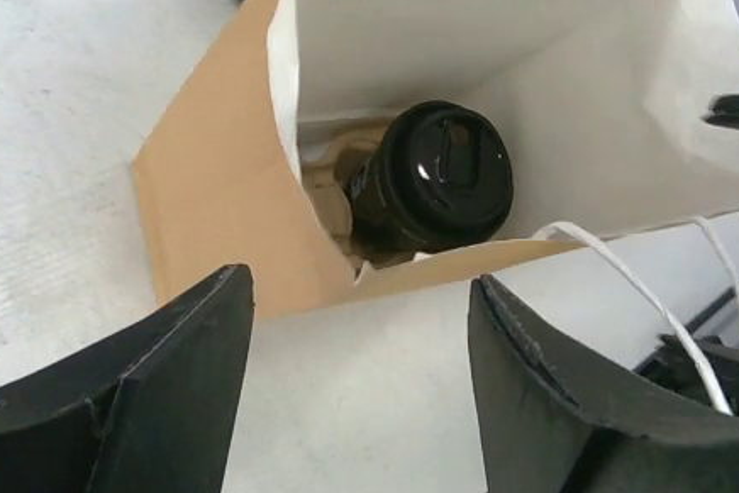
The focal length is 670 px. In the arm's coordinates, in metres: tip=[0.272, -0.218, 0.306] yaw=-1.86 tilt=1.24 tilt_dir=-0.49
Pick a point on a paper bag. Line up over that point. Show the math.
Paper bag: pixel (595, 51)
Where the gripper would land: (127, 359)
Offset right in the image: about 0.184 m
Offset up in the image: about 0.158 m
Image right, in the arm's axes = (cos(yaw), sin(yaw)) = (cos(-1.86), sin(-1.86)) = (-0.285, -0.958)
Image up, in the arm's axes = (-sin(yaw), cos(yaw)) = (0.958, -0.285)
Move = offset right * image right + offset up * image up = 0.184 * (-0.285, -0.958) + 0.158 * (0.958, -0.285) = (0.099, -0.221) m
New position = tip + move = (0.272, -0.218) + (0.099, -0.221) = (0.371, -0.439) m
Length of the move = sqrt(0.099^2 + (-0.221)^2) = 0.242 m
Lined up to begin with (within 0.02 m)? 0.242 >= 0.02, so no
